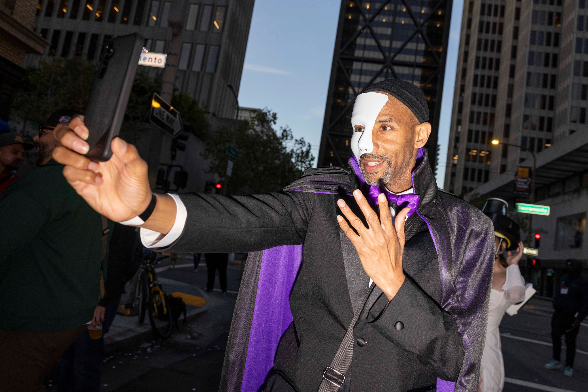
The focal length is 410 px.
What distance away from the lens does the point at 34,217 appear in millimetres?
2092

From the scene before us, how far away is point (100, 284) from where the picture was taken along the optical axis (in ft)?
9.15

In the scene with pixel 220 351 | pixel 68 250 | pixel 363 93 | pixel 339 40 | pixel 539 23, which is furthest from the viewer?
pixel 539 23

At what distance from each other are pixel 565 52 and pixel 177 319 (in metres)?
68.2

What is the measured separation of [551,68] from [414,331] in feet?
244

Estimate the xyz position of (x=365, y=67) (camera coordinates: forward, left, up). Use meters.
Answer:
(41.59, -7.25, 13.03)

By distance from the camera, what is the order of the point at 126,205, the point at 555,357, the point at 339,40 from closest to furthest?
1. the point at 126,205
2. the point at 555,357
3. the point at 339,40

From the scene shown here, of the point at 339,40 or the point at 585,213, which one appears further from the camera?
the point at 339,40

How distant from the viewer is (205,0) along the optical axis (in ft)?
136

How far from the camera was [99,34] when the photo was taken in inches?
1635

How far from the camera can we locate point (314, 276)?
1.59 meters

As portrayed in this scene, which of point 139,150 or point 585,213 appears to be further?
point 585,213

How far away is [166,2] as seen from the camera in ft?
137

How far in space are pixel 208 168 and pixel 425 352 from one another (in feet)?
109

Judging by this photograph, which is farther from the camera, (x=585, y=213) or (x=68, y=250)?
(x=585, y=213)

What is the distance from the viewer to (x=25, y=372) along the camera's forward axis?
84.9 inches

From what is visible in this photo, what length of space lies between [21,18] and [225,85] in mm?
30755

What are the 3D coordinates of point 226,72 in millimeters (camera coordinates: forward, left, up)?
(43094, 7139, 13036)

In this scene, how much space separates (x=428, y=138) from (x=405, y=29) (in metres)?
44.3

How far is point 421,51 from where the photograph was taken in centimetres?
4016

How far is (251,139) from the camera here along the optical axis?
100 feet

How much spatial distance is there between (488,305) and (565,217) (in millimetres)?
41248

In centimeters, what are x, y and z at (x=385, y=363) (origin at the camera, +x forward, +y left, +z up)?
(146, -32, -60)
